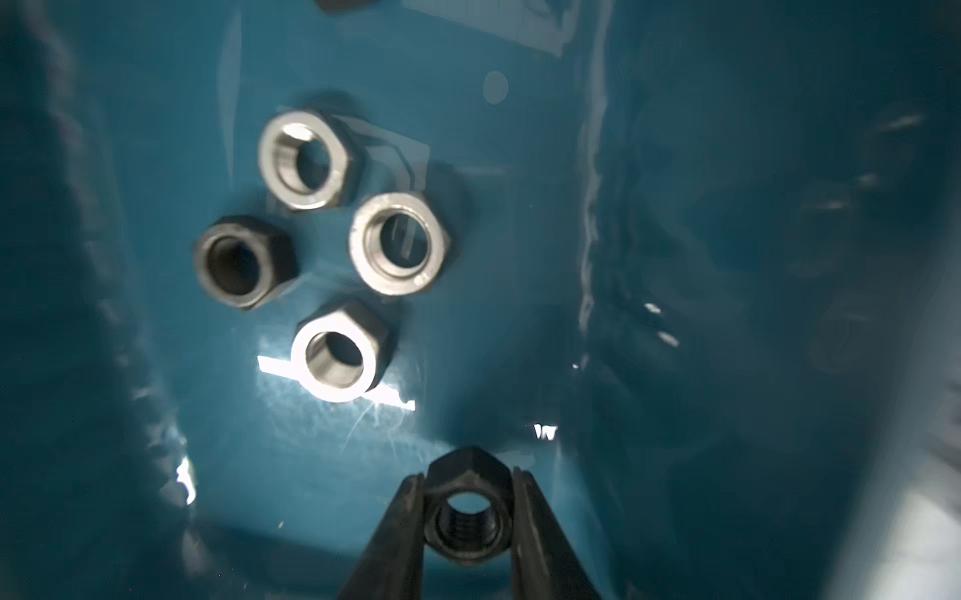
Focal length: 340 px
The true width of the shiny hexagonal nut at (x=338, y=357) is 0.027 metres.
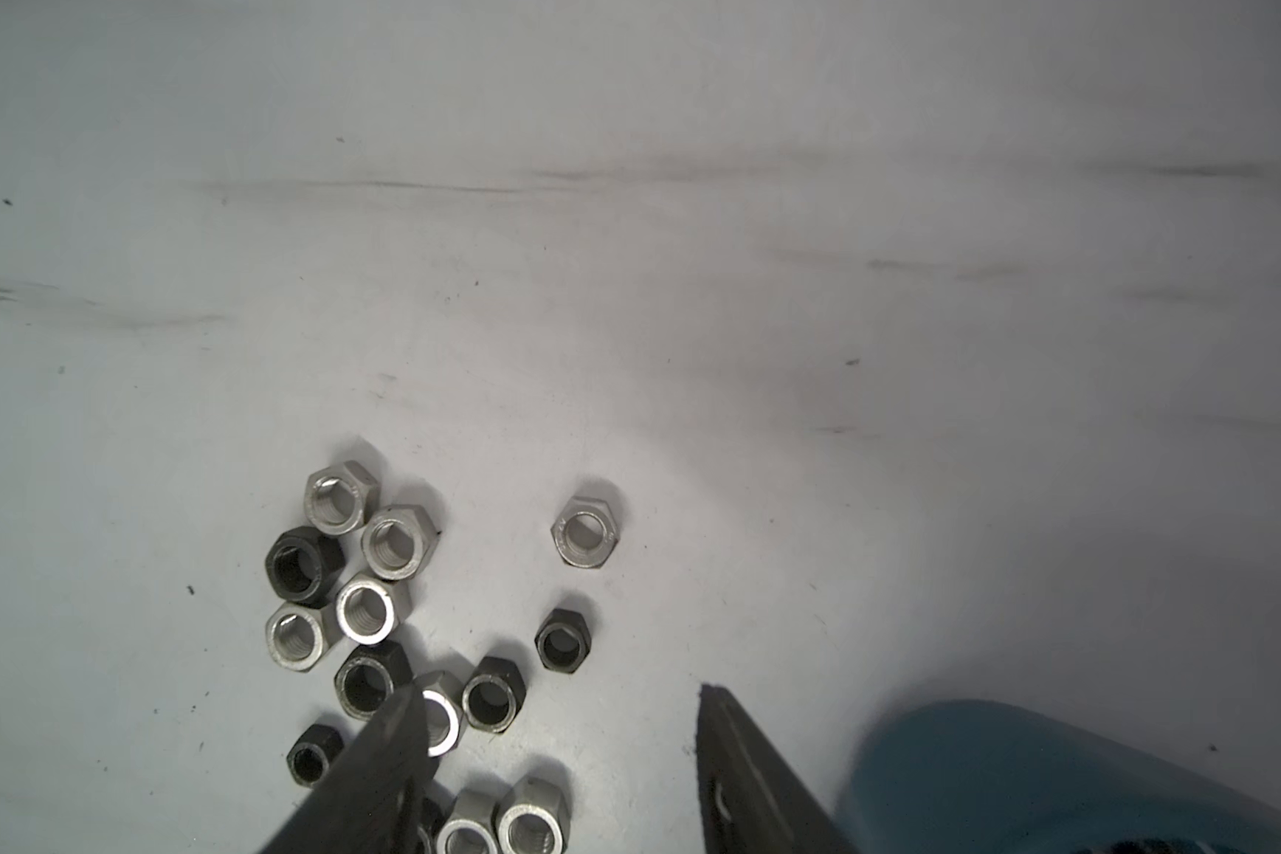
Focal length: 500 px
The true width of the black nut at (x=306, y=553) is 0.025 metres.
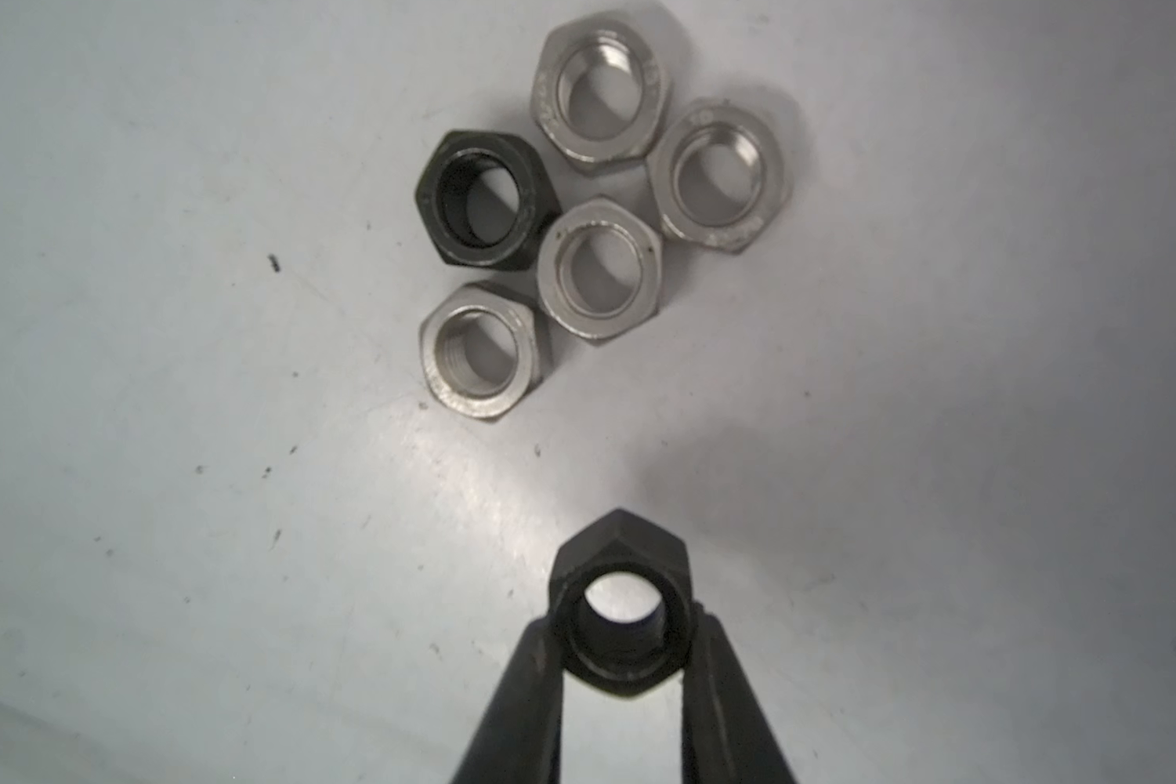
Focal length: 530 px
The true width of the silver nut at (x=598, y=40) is 0.023 metres.
